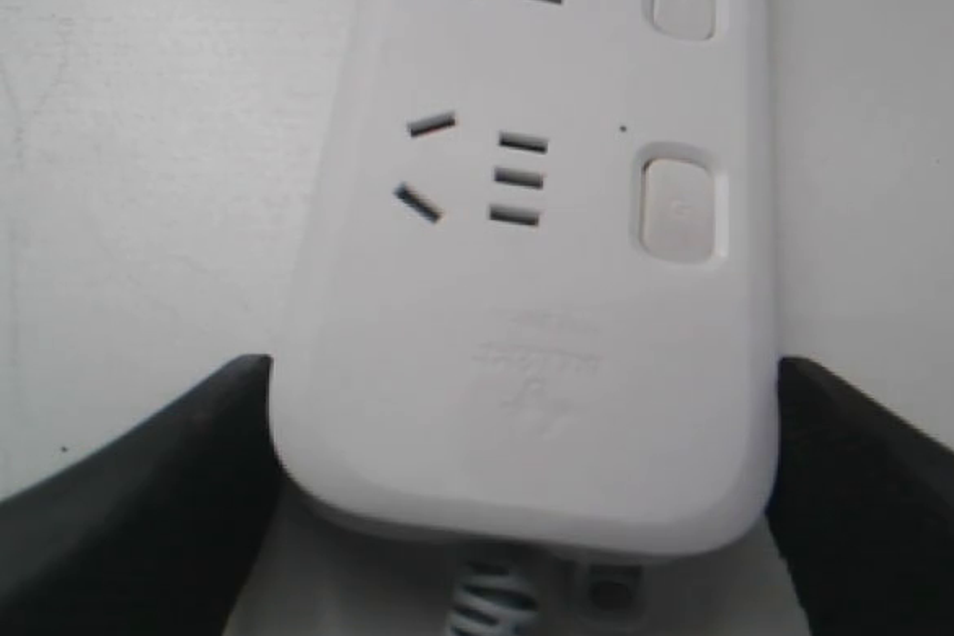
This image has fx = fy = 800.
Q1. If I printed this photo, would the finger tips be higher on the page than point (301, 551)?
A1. yes

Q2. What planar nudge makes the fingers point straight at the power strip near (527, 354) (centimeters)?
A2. left by 0.1, up by 2.4

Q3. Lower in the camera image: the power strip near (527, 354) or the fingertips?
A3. the fingertips

